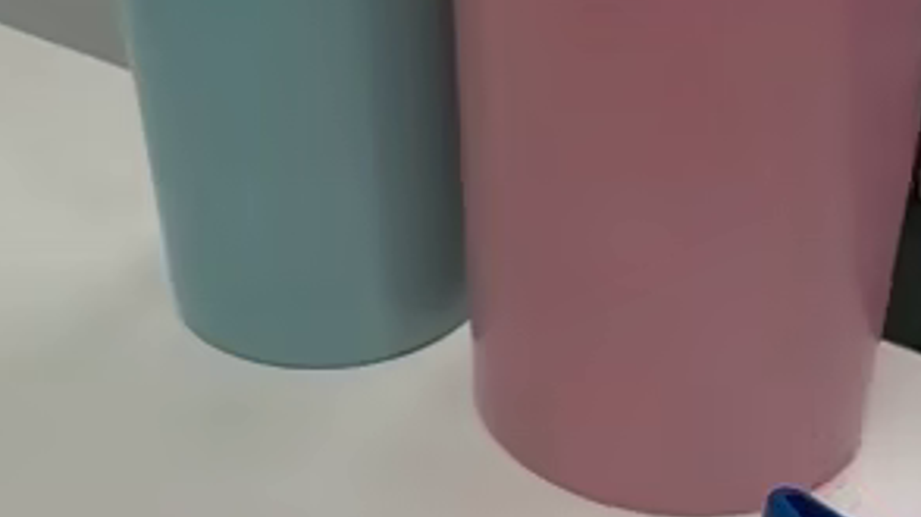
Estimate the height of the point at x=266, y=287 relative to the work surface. 1.6 inches
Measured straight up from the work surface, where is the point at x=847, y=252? 4.1 inches
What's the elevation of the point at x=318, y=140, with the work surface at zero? 4.3 inches
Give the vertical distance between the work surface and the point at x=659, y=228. 4.7 inches
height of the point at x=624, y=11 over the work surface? 7.5 inches
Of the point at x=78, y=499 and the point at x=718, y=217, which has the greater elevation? the point at x=718, y=217
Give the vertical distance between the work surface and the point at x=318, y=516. 0.0 inches
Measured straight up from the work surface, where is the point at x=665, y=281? 4.0 inches
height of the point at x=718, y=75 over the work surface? 6.8 inches
